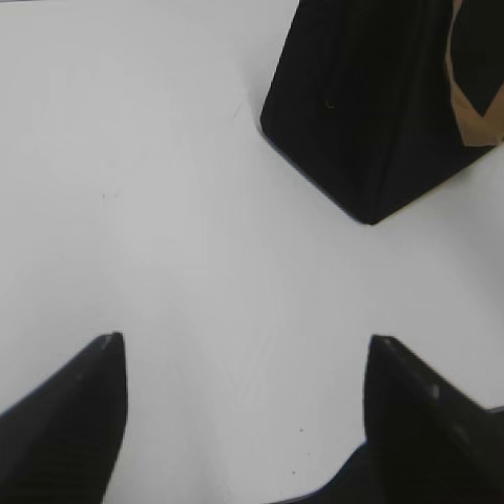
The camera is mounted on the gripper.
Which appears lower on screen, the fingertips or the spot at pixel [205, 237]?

the fingertips

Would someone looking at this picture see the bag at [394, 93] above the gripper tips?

yes

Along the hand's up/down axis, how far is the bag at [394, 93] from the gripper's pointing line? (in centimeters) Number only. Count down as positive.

-3.4

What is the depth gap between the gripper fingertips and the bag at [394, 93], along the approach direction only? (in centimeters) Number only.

27.6

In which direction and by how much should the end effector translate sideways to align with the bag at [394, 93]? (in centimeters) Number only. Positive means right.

10.8

